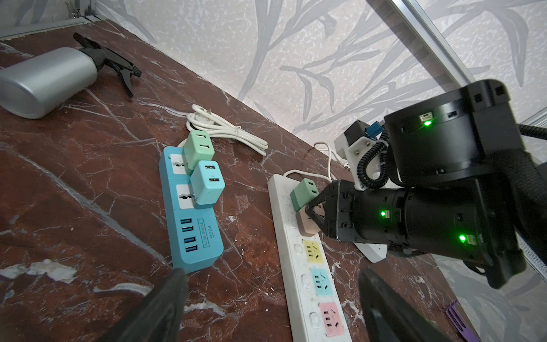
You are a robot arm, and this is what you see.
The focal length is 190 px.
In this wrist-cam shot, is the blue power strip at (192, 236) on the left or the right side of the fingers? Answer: left
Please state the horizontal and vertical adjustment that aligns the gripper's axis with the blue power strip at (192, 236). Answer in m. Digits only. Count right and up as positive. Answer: -0.090, -0.074
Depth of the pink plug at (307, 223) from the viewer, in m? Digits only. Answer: 0.317
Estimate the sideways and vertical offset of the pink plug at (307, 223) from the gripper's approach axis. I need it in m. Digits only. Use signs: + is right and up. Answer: 0.061, -0.129
